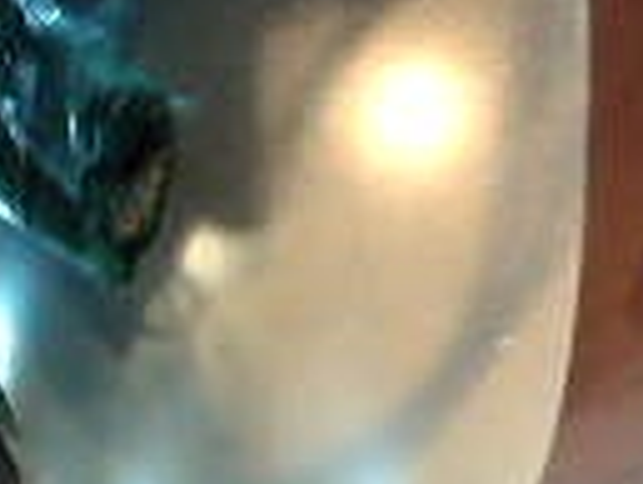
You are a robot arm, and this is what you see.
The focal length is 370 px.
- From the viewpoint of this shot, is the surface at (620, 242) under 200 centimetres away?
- yes
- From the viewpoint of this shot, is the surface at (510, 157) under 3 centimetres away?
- no
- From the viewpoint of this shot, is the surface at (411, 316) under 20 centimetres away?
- yes
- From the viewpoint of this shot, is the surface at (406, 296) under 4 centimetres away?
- no
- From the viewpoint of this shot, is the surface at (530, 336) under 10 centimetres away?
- yes
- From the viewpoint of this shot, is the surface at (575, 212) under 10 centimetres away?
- yes
